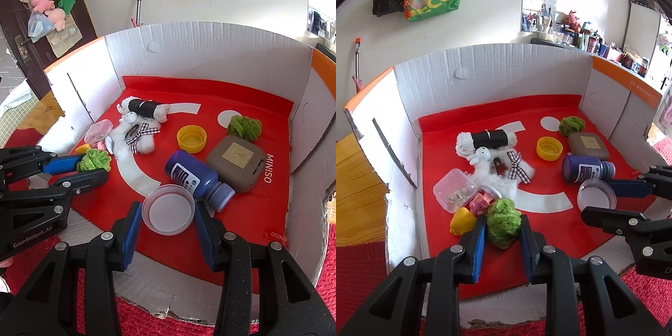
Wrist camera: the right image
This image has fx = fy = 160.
Is the bright green fuzzy pom-pom located at 503,224 in excess of 0.2 m from the lens? True or false?
false
What's the range from the camera to the yellow toy located at 462,224?
The yellow toy located at 462,224 sits about 0.112 m away.
Given pixel 479,267 and the open-topped cardboard box located at 507,67, return the one closer to the camera.
Pixel 479,267 is the nearer one.
Pixel 537,57 is it farther from camera than pixel 395,87? True or false?
true
Camera distance of pixel 505,210?
I'd say 0.108 m.
Length of the straight line joining the yellow toy located at 462,224 and pixel 395,87?
Roughly 0.159 m.
